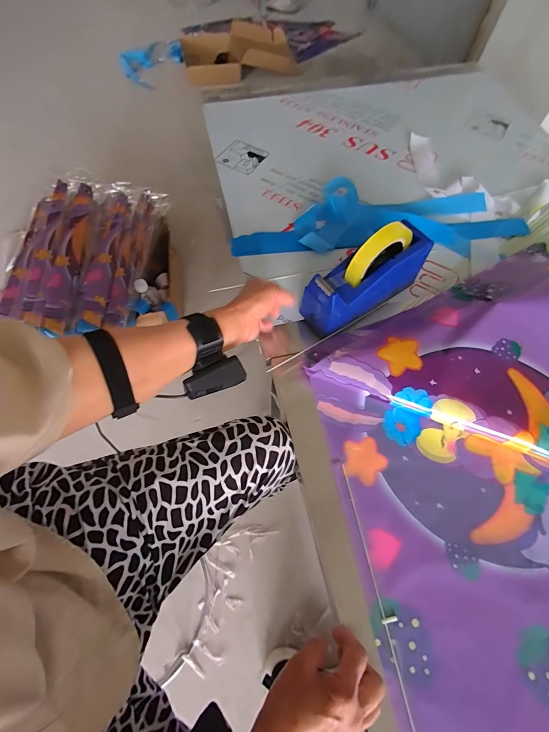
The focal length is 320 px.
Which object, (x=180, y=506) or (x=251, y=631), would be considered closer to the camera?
(x=180, y=506)

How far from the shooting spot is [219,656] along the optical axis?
68.9 centimetres

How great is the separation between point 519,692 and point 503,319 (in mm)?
439

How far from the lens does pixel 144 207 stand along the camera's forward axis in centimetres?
98.0

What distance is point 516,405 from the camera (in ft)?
1.42

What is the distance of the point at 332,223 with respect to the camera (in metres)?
0.62

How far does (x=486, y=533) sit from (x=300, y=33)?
2.47m

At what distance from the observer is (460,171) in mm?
712

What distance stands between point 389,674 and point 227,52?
2.32 m

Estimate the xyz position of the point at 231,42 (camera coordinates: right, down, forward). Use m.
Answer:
(-0.214, -1.622, 1.617)

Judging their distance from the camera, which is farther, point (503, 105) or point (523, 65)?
point (523, 65)

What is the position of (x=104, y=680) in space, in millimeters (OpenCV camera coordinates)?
(-151, 279, 286)

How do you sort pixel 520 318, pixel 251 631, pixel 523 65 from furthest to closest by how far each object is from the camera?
1. pixel 523 65
2. pixel 251 631
3. pixel 520 318

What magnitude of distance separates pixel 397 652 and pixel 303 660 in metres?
0.12

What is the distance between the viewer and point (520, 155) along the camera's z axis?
2.387ft

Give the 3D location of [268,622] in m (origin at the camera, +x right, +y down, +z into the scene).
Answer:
(-0.014, 0.571, 0.717)

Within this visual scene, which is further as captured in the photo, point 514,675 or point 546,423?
point 546,423

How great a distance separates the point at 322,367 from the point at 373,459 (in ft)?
0.47

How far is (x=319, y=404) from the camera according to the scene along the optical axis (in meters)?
0.47

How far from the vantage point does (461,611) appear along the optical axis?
36.7cm

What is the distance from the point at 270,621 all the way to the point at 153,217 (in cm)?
111.0

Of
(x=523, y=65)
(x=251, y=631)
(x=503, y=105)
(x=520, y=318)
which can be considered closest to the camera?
(x=520, y=318)

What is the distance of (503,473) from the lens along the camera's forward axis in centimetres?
43.5
